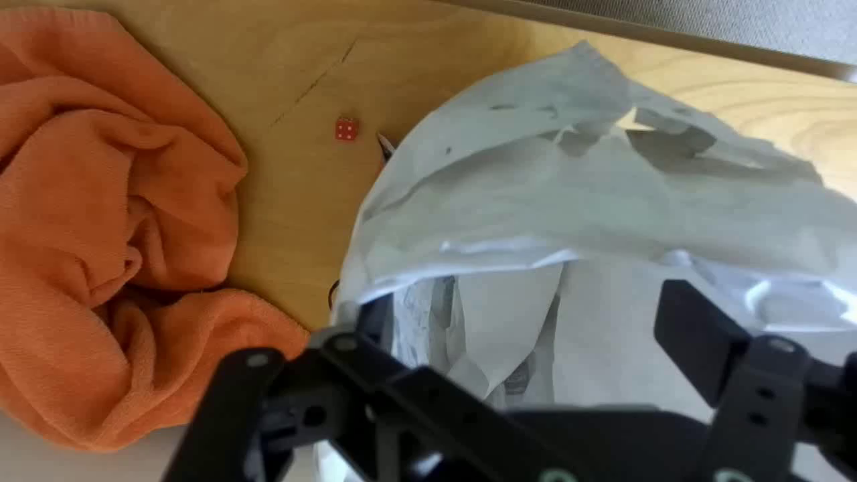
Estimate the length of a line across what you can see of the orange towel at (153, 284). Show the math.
True size ~ 30.3 cm
Edge pixels: (153, 58), (153, 429)
Apparent size = 429 - 58 = 371 px
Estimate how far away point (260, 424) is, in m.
0.09
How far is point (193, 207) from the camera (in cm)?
38.7
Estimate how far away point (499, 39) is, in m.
0.38
